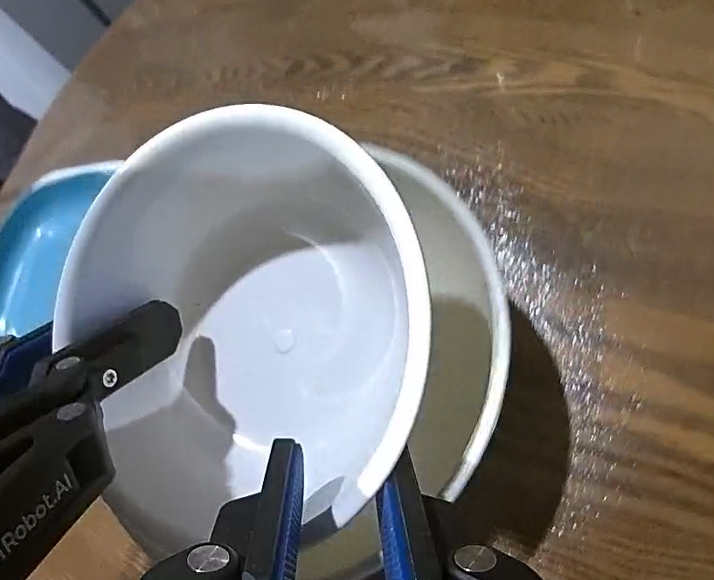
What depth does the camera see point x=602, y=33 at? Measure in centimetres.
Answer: 22.5 centimetres.
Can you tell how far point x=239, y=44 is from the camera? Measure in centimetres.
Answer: 33.6 centimetres.
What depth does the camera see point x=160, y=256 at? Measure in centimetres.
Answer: 16.2 centimetres.
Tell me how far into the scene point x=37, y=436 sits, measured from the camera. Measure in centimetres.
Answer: 9.2 centimetres.
